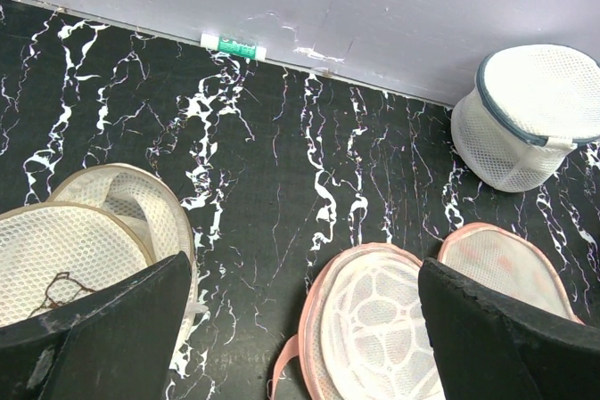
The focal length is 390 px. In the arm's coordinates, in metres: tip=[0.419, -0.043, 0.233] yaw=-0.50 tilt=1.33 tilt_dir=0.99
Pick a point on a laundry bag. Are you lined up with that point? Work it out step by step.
Laundry bag: at (538, 109)
Going straight down, the gripper lands at: (226, 339)
Offset right in the image ~ 0.303 m
Offset up in the image ~ 0.244 m
Image right, in the arm's axes = (cos(yaw), sin(yaw)) = (cos(-0.50), sin(-0.50)) = (0.878, -0.479)
Image up, in the arm's axes = (-sin(yaw), cos(yaw)) = (0.479, 0.878)
Move = offset right * image right + offset up * image up = 0.303 * (0.878, -0.479) + 0.244 * (0.479, 0.878) = (0.383, 0.069) m
New position = tip + move = (0.419, -0.043) + (0.383, 0.069) = (0.802, 0.026) m
Distance to move = sqrt(0.383**2 + 0.069**2) = 0.389 m
Lined up (within 0.02 m)? 0.389 >= 0.02, so no
